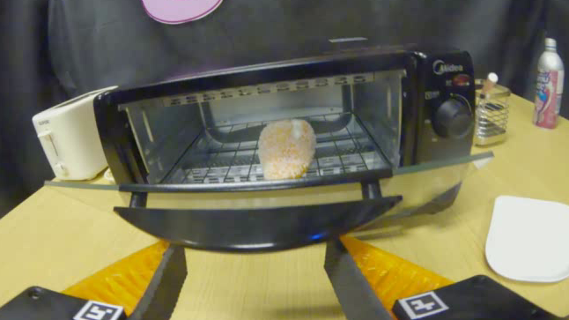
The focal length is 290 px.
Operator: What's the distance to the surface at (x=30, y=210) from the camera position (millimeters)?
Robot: The depth is 358 mm.
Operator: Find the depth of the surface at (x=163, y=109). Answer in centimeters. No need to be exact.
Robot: I'd say 30 cm.
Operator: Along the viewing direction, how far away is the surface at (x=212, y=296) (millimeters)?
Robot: Roughly 226 mm.
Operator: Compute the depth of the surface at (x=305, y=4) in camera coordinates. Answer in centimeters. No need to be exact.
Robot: I'd estimate 59 cm.
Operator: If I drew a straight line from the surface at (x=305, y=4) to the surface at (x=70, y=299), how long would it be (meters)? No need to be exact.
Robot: ~0.71 m
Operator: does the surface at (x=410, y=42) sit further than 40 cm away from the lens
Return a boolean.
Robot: True
